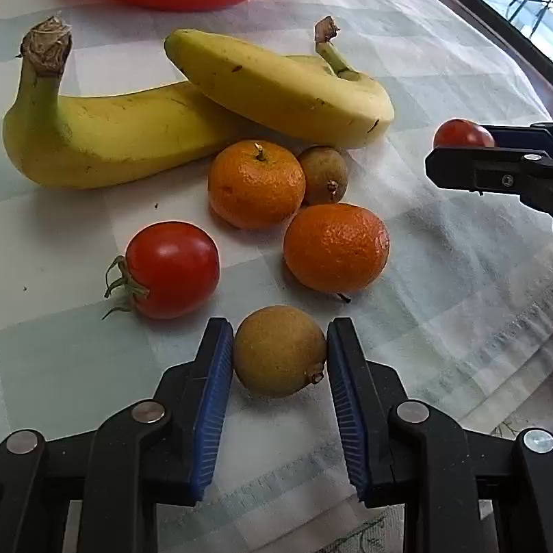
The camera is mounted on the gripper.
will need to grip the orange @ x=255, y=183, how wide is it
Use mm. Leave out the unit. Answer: 37
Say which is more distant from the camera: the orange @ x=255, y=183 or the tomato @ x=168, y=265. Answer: orange
